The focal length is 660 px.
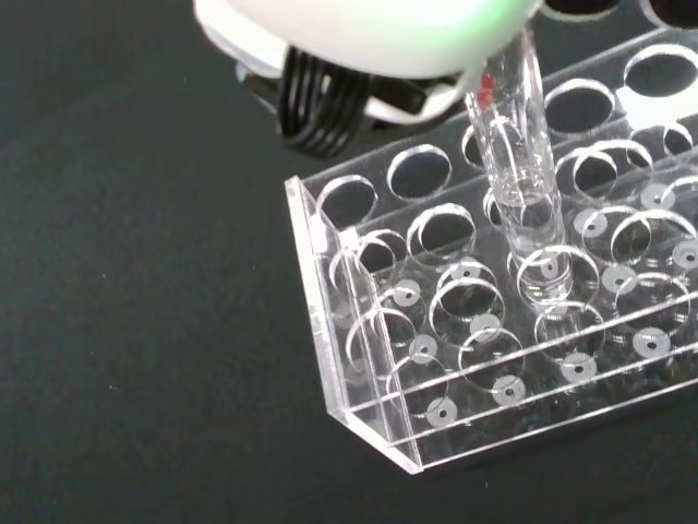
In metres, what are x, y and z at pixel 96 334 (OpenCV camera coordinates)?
(-0.117, 0.033, 0.308)

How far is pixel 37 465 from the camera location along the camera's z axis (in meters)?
0.29

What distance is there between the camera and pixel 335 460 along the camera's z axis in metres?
0.24

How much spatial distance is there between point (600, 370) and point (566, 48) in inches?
5.59

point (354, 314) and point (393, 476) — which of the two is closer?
point (354, 314)

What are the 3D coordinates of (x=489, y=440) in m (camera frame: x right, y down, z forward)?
(0.045, 0.059, 0.221)

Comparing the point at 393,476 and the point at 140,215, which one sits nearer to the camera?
the point at 393,476

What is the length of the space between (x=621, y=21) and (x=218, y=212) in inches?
7.61

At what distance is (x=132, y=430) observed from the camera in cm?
27.7

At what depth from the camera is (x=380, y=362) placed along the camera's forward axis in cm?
21.5

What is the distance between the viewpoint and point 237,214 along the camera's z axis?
0.31 metres

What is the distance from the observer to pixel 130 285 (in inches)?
12.36

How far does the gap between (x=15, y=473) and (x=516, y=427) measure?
214 mm

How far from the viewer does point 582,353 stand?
21.9 cm

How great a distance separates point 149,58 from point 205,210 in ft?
0.42

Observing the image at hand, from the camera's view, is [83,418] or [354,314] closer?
[354,314]

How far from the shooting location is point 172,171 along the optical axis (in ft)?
1.11

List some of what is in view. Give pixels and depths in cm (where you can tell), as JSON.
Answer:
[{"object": "clear test tube", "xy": [518, 143]}, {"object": "rack", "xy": [371, 419], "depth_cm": 18.2}]
